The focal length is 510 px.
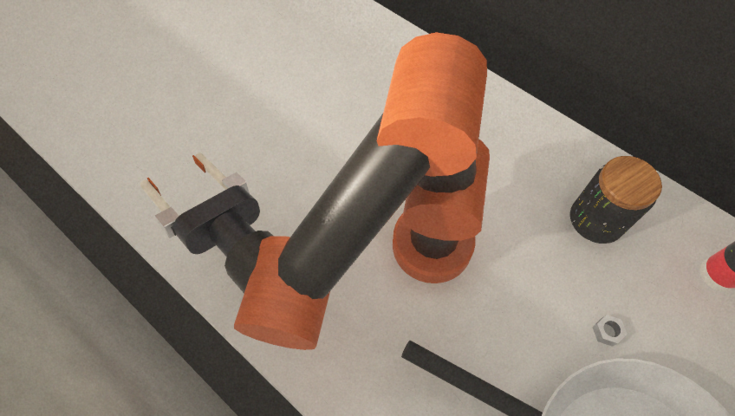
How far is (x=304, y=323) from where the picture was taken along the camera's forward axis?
480 millimetres

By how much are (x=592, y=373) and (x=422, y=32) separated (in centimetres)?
61.1

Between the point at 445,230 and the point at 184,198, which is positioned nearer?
the point at 445,230

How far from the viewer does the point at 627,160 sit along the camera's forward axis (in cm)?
63.7

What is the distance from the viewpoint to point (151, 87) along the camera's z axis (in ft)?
2.787

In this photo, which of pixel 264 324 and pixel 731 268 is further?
pixel 731 268

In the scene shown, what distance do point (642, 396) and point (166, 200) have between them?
0.685m

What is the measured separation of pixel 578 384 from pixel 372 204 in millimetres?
357

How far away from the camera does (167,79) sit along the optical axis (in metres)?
0.857

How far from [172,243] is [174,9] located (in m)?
0.471

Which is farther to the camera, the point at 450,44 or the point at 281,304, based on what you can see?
the point at 281,304

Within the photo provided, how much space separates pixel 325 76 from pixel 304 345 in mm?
499

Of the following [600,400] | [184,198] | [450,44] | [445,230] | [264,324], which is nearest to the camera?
[450,44]

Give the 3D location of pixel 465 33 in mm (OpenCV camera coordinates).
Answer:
(246, -436, 1272)

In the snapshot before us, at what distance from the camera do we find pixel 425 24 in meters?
1.352

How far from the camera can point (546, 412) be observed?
571mm

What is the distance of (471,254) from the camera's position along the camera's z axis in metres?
0.671

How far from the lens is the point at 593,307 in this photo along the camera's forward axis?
67.0cm

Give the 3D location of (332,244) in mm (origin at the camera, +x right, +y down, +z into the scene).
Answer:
(-32, 34, 465)

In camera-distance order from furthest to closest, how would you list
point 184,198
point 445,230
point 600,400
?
point 184,198 → point 600,400 → point 445,230

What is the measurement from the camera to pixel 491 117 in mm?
813

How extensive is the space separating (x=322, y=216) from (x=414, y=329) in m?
0.266

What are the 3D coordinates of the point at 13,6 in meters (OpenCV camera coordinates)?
(-0.654, -0.372, 0.941)
